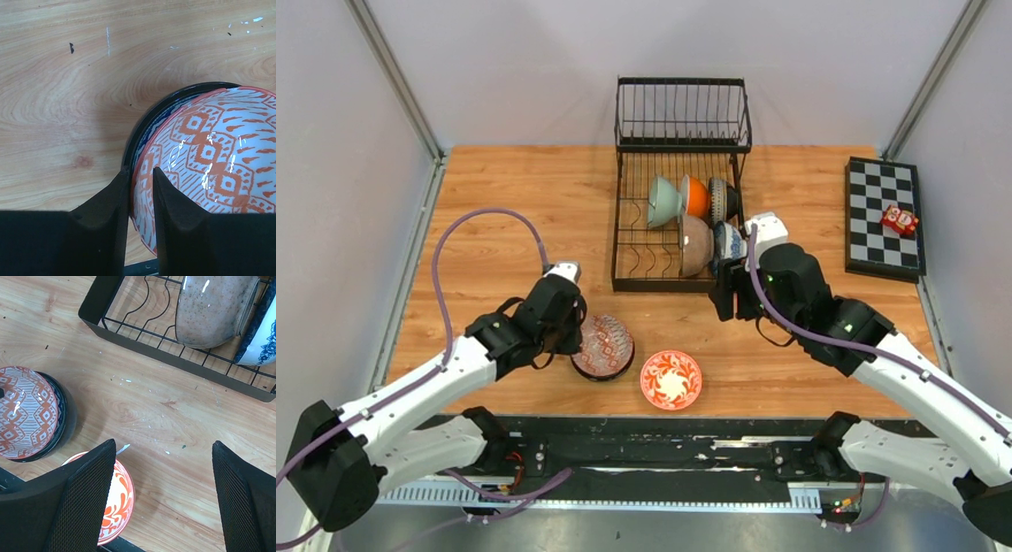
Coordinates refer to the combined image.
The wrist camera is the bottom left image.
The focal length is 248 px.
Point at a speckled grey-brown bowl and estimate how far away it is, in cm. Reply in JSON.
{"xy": [210, 307], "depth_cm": 25.1}
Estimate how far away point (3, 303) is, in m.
0.447
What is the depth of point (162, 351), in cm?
31.2
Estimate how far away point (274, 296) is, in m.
0.240
